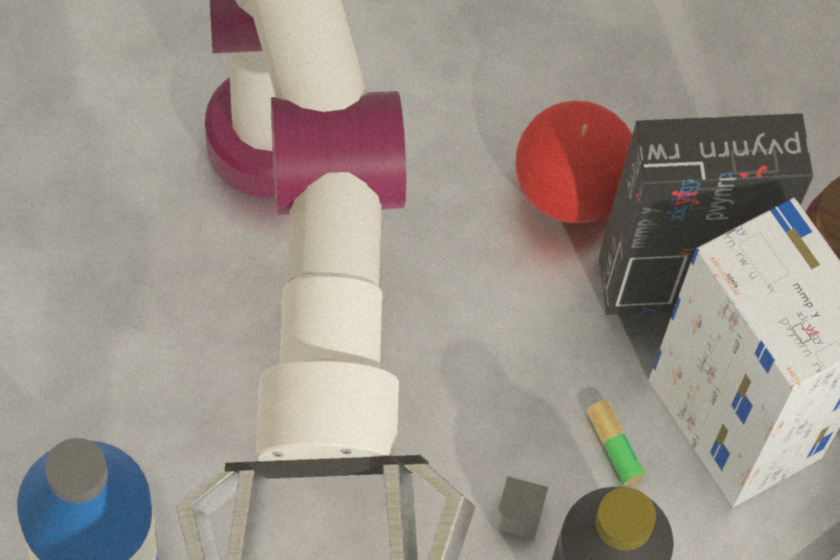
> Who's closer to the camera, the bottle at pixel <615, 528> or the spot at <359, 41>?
The bottle at pixel <615, 528>
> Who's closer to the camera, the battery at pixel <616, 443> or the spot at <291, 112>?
The spot at <291, 112>
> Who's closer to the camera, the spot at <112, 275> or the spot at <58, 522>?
The spot at <58, 522>
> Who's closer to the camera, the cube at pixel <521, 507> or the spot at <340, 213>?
The spot at <340, 213>
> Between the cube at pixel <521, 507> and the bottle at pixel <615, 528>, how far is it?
12 centimeters
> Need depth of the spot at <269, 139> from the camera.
139 centimeters
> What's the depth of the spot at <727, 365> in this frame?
127 centimeters
